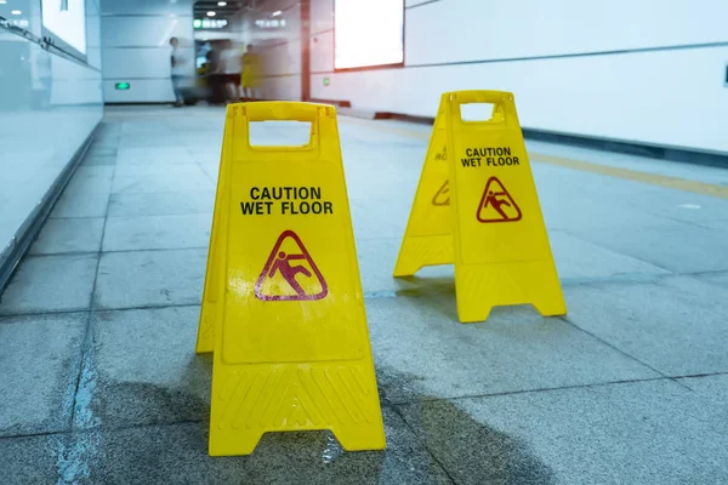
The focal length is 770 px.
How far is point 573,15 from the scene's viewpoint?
920cm

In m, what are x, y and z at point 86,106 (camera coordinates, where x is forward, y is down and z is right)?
(10.02, -1.79, -3.63)

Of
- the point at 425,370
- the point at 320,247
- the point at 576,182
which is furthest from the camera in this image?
the point at 576,182

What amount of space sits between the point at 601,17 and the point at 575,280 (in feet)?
19.9

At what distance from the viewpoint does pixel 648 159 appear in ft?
27.4

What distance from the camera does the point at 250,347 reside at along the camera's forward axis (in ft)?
6.56

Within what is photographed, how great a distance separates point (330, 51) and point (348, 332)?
18.8m

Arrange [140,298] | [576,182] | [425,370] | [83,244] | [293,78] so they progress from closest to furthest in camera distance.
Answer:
[425,370], [140,298], [83,244], [576,182], [293,78]

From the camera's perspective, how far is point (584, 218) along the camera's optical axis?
5.07m

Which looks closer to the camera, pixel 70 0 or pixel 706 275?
pixel 706 275

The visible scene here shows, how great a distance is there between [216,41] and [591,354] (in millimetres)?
24324

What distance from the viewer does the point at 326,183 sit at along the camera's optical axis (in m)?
2.09

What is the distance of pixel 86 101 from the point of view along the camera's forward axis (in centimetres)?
1018

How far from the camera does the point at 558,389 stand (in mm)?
2330

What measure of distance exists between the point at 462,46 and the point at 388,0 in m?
4.26

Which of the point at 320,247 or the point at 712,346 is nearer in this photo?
the point at 320,247

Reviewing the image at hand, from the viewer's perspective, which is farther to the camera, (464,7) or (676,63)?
(464,7)

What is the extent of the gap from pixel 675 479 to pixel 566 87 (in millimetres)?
8345

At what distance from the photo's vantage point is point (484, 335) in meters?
2.84

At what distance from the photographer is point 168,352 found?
2623mm

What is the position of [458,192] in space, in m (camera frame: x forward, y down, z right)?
(3.06, -0.20, 0.38)

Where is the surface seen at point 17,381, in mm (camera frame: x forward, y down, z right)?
(2357, 428, -1067)

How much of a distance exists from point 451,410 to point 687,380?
805 mm
